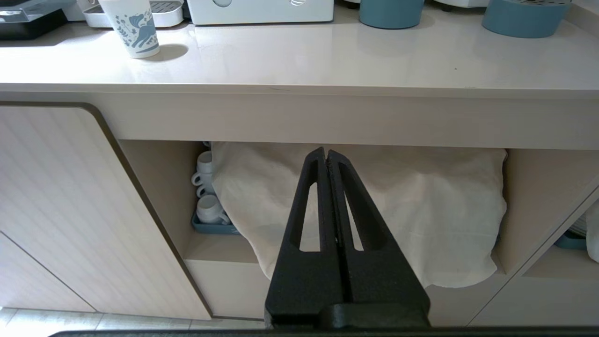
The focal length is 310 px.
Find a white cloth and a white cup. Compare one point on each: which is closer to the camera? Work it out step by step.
White cloth: pixel (433, 185), depth ≈ 69.5 cm
White cup: pixel (211, 214), depth ≈ 82.4 cm
Depths: 69.5 < 82.4
Answer: white cloth
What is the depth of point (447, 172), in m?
0.71
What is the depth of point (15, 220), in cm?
73.0
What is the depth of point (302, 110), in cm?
46.1
